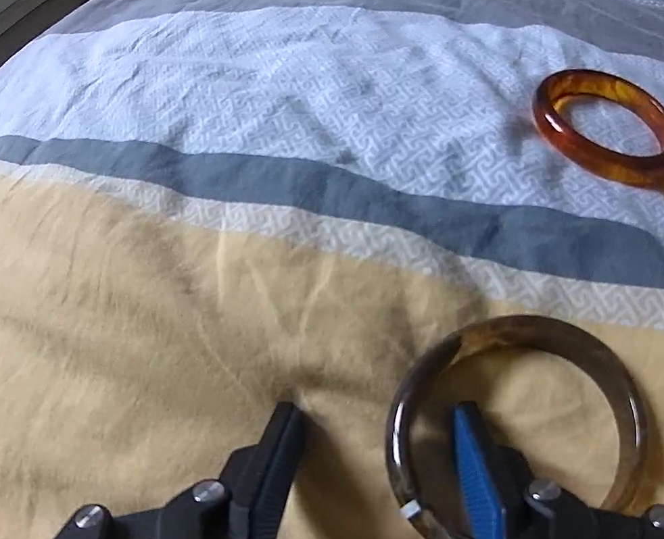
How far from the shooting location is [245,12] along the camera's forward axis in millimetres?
292

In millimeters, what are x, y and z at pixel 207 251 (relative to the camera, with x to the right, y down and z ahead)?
(-45, -7, 146)

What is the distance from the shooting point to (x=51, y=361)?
13.1 cm

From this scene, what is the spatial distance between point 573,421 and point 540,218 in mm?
72

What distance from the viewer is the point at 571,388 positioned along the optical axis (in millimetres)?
99

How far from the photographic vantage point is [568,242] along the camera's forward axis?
0.408ft

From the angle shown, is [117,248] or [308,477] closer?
[308,477]

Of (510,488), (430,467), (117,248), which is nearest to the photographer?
(510,488)

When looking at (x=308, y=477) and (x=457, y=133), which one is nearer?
(x=308, y=477)

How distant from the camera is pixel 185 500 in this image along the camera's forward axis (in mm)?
71

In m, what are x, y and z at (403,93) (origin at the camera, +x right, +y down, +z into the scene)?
(0.032, -0.085, 0.184)

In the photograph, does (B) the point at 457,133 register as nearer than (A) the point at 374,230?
No

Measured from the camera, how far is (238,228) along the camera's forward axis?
0.494 feet

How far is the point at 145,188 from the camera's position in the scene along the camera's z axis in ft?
0.567

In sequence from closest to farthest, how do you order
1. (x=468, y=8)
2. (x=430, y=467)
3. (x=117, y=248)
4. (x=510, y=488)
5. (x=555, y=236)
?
(x=510, y=488) < (x=430, y=467) < (x=555, y=236) < (x=117, y=248) < (x=468, y=8)

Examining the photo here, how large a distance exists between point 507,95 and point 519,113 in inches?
0.66

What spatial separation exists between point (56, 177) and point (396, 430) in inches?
8.58

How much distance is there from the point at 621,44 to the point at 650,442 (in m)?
0.269

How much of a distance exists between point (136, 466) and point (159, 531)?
5.4cm

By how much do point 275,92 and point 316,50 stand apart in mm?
50

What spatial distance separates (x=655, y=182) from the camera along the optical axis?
13.5 centimetres

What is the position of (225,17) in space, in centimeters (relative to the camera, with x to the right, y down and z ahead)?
(-9.3, -20.9, 29.2)

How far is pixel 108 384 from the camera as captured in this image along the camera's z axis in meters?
0.123
